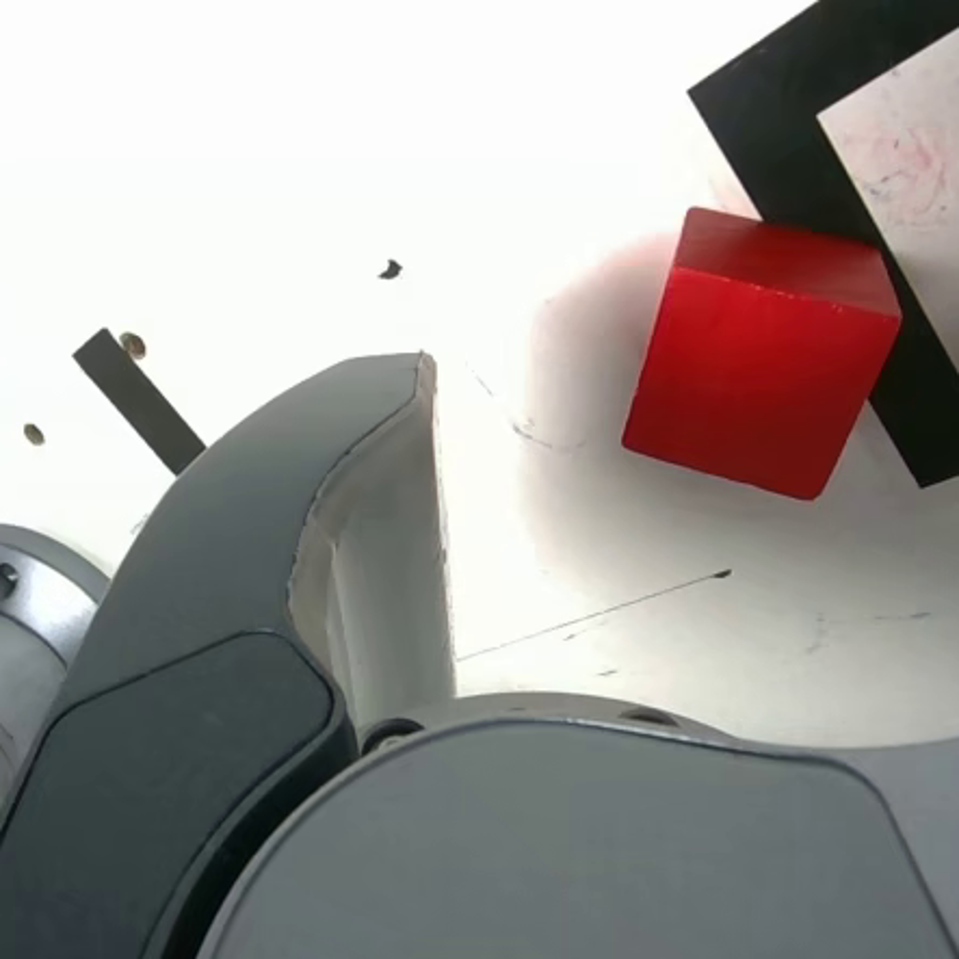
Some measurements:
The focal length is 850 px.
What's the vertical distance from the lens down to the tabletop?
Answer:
192 millimetres.
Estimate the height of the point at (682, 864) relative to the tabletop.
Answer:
158 millimetres.
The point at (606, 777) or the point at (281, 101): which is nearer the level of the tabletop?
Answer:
The point at (281, 101).
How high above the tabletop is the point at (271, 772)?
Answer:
156 millimetres.
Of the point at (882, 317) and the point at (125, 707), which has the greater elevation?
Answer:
The point at (125, 707).
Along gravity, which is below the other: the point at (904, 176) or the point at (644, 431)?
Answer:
The point at (904, 176).
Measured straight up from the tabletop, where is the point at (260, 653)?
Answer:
146 millimetres.
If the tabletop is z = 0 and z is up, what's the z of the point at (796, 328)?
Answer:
42 millimetres.
